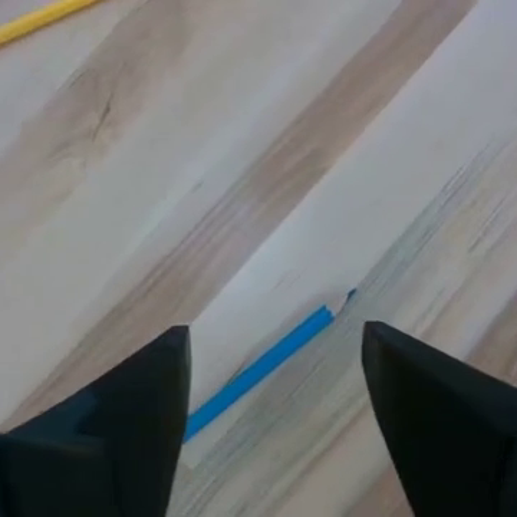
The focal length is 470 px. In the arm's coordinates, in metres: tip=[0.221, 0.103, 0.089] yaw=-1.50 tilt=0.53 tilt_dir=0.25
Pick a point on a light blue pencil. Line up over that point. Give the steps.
Light blue pencil: pixel (320, 318)
Where the gripper would land: (278, 344)
Gap right in the picture ~ 0.019 m
Gap up in the picture ~ 0.011 m
Picture right, in the arm's axes = (cos(yaw), sin(yaw)) = (cos(-1.50), sin(-1.50)) = (0.071, -0.997)
Picture up, in the arm's axes = (-sin(yaw), cos(yaw)) = (0.997, 0.071)
Move = gap right * picture right + gap up * picture up = 0.019 * (0.071, -0.997) + 0.011 * (0.997, 0.071) = (0.012, -0.018) m
Target = tip + move = (0.221, 0.103) + (0.012, -0.018) = (0.233, 0.085) m
Distance to move = sqrt(0.012**2 + (-0.018)**2) = 0.022 m
Lined up before moving (within 0.02 m)? 0.022 >= 0.02, so no
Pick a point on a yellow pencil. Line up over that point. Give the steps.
Yellow pencil: pixel (30, 22)
Where the gripper would land: (278, 344)
Gap right in the picture ~ -0.123 m
Gap up in the picture ~ 0.162 m
Picture right, in the arm's axes = (cos(yaw), sin(yaw)) = (cos(-1.50), sin(-1.50)) = (0.071, -0.997)
Picture up, in the arm's axes = (-sin(yaw), cos(yaw)) = (0.997, 0.071)
Move = gap right * picture right + gap up * picture up = -0.123 * (0.071, -0.997) + 0.162 * (0.997, 0.071) = (0.153, 0.134) m
Target = tip + move = (0.221, 0.103) + (0.153, 0.134) = (0.374, 0.237) m
Distance to move = sqrt(0.153**2 + 0.134**2) = 0.203 m
Lined up before moving (within 0.02 m)? 0.203 >= 0.02, so no
